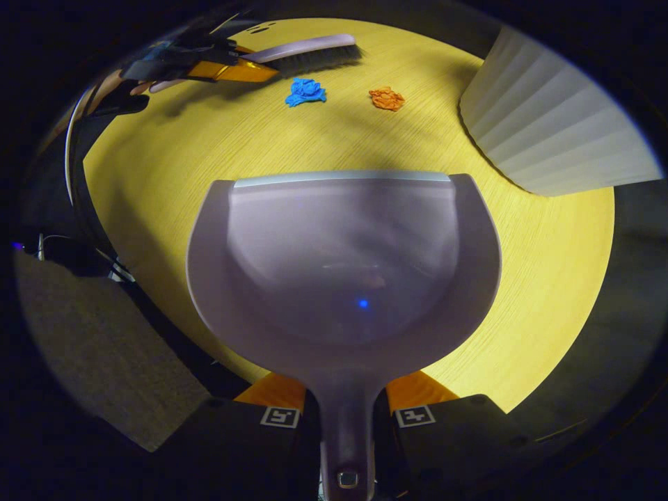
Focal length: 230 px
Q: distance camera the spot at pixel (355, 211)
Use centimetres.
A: Roughly 17 centimetres.
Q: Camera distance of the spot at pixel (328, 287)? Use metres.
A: Roughly 0.16 metres.
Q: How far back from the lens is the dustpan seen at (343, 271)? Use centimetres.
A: Roughly 17 centimetres.
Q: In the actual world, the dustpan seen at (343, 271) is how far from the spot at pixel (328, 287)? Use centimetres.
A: Roughly 2 centimetres.
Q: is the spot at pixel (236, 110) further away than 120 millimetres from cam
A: Yes.
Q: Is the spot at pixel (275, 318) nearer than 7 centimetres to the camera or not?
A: No.
